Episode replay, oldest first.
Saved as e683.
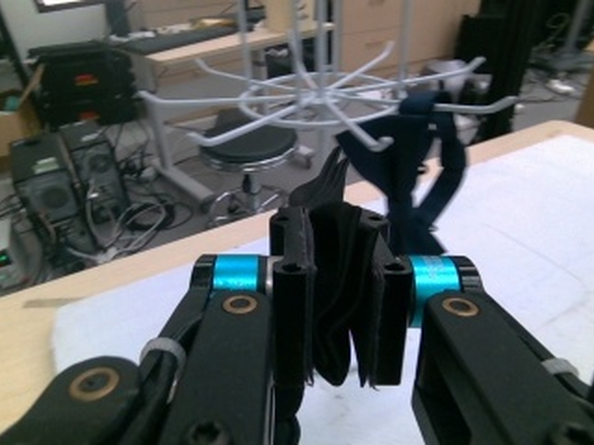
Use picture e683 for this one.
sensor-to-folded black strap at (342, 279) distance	4 inches
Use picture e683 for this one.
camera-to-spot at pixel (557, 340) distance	13 inches
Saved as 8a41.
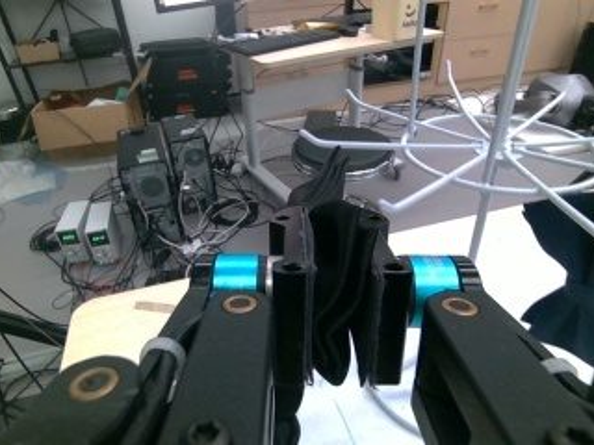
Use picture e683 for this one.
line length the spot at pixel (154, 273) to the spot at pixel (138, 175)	64 inches
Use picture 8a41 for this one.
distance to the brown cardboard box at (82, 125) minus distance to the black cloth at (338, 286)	81 inches
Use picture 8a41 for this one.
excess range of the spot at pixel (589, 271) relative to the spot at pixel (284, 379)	4 inches
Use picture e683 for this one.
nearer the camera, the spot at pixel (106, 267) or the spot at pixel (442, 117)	the spot at pixel (442, 117)
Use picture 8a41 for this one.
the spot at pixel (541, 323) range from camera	9 inches
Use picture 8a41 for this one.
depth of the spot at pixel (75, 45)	94 inches
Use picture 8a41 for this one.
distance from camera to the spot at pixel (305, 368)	3 inches
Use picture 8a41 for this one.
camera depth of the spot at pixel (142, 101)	99 inches
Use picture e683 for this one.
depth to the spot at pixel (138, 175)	75 inches
